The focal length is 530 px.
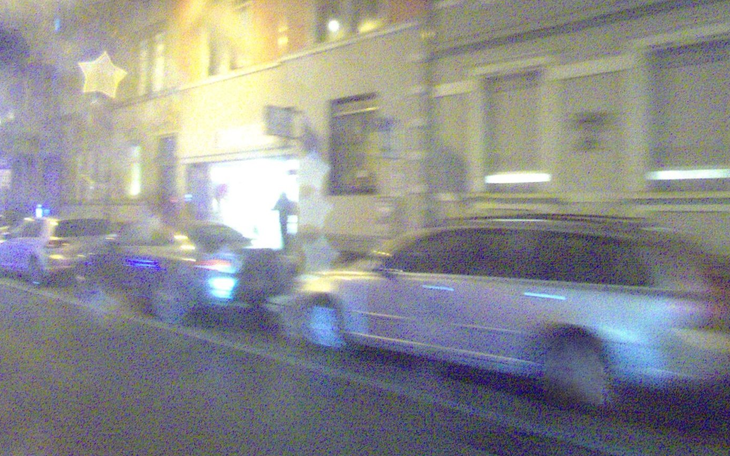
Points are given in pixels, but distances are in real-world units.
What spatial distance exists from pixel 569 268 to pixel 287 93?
31.1ft

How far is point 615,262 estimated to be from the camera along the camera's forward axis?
13.5ft

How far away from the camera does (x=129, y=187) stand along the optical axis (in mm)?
18199

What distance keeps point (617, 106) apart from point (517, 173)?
6.42 feet

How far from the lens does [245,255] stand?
727 cm

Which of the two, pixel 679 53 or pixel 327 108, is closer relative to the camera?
pixel 679 53

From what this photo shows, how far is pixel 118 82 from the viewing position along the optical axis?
18413 mm

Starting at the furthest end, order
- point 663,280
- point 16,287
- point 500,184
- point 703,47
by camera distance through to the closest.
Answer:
point 16,287 → point 500,184 → point 703,47 → point 663,280

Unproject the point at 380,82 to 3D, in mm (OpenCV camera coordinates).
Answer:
(319, -2889, 10686)

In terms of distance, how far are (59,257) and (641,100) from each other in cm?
1087

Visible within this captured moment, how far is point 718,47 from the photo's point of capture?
736cm

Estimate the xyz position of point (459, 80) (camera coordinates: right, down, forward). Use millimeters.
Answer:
(1725, -2634, 9639)

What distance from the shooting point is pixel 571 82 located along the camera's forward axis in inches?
332

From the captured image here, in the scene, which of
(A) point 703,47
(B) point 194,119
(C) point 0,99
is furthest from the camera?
(C) point 0,99

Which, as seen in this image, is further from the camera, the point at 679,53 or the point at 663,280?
the point at 679,53

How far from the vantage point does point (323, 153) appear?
38.4 ft

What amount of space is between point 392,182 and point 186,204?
7805mm

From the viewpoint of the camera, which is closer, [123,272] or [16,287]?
[123,272]

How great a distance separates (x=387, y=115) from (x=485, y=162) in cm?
195

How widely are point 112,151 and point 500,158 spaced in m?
14.8

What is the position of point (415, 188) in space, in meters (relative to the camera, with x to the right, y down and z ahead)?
(0.96, -0.74, 10.13)

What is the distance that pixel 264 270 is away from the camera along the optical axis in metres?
7.30

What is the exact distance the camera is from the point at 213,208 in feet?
48.4
